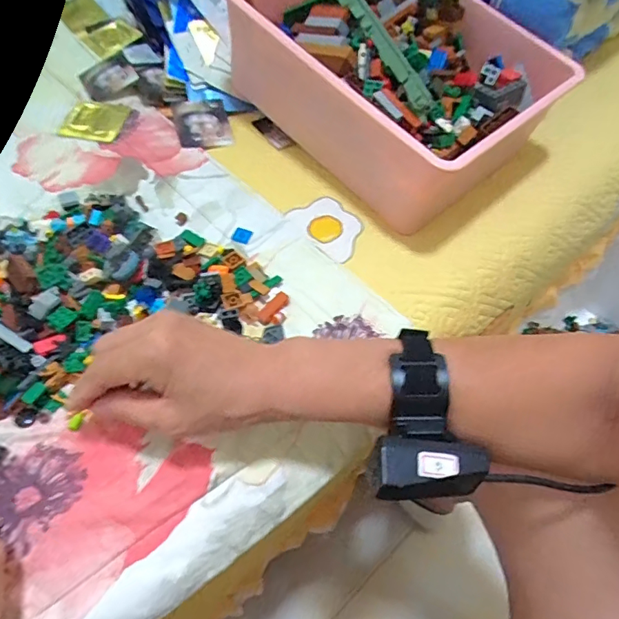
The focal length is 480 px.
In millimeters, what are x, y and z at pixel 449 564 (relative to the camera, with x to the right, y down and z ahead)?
(210, 384, 725)

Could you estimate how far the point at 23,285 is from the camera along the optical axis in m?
0.393

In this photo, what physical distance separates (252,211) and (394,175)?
5.46 inches

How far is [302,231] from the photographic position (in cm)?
46.2

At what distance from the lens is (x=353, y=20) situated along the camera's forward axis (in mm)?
472

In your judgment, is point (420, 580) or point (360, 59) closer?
point (360, 59)

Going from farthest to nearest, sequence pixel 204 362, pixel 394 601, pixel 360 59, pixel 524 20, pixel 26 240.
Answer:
pixel 394 601
pixel 524 20
pixel 360 59
pixel 26 240
pixel 204 362

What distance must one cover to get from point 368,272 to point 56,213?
298mm

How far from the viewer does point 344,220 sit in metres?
0.480

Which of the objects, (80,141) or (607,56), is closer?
(80,141)

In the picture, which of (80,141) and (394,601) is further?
(394,601)

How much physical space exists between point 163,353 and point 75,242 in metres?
0.203

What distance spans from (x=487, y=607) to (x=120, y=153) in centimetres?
77.9

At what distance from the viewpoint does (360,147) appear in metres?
0.454

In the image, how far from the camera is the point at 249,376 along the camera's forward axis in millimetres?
294

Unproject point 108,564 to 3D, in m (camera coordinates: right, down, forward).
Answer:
(-0.126, 0.160, 0.303)

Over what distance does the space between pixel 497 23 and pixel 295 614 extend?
2.631 ft

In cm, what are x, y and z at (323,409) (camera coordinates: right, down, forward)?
(0.9, 6.2, 30.1)

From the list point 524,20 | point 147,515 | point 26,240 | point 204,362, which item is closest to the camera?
point 204,362

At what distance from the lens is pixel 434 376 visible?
0.304m

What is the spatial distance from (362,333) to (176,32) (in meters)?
0.416

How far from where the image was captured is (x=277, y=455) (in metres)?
0.360

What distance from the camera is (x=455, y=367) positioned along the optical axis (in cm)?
30.9
